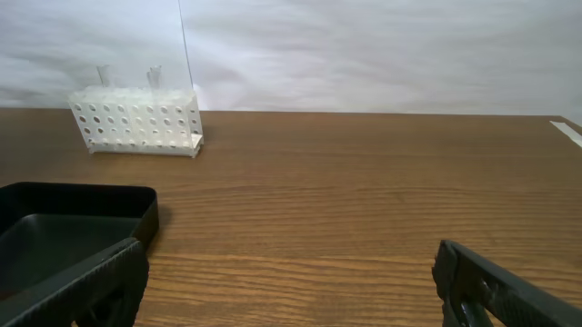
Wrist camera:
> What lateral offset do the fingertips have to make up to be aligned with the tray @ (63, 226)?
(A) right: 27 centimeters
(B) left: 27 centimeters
B
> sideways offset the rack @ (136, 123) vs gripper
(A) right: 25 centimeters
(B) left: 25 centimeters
B
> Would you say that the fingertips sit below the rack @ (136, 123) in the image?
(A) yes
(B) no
A
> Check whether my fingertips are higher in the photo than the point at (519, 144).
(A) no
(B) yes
A
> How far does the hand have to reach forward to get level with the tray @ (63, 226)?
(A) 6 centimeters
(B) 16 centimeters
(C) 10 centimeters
B
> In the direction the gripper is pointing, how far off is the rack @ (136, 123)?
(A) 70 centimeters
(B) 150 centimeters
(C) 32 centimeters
C
